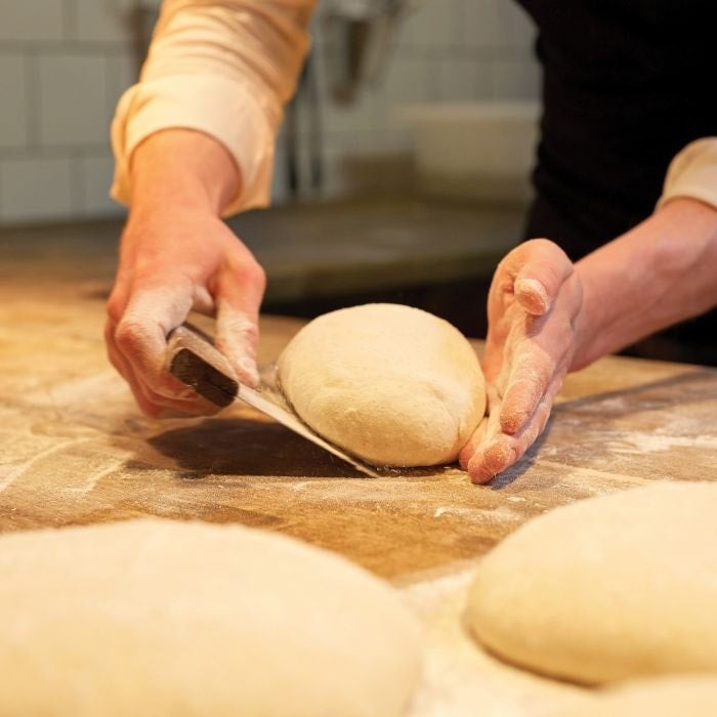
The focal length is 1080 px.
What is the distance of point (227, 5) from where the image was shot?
1.41 metres

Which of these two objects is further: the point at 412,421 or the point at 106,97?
the point at 106,97

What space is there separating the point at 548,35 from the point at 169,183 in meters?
0.63

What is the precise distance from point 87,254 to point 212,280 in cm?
104

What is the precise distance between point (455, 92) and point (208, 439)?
2503mm

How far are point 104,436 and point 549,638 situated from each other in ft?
1.91

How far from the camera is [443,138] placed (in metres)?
2.76

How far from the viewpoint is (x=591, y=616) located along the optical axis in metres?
0.60

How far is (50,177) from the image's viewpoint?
2.54 m

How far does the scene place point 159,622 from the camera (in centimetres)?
53

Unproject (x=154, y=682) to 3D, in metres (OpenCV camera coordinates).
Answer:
(-0.10, 0.15, 0.51)

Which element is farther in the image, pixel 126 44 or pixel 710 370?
pixel 126 44

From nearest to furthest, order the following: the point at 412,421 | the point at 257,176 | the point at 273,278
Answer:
the point at 412,421 → the point at 257,176 → the point at 273,278

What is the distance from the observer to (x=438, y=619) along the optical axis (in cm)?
66

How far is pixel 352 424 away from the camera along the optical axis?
0.93m

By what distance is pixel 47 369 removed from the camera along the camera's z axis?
1.29m

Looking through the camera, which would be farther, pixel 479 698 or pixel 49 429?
pixel 49 429

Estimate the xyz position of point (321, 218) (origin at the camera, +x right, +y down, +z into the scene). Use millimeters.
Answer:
(-89, -334, 2578)

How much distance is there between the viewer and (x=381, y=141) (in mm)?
3166

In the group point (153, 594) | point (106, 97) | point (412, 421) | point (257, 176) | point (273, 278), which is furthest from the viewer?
point (106, 97)

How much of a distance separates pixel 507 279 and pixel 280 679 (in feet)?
1.95

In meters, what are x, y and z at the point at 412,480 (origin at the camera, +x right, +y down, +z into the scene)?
(0.05, 0.10, 0.91)

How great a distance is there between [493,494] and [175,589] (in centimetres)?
37
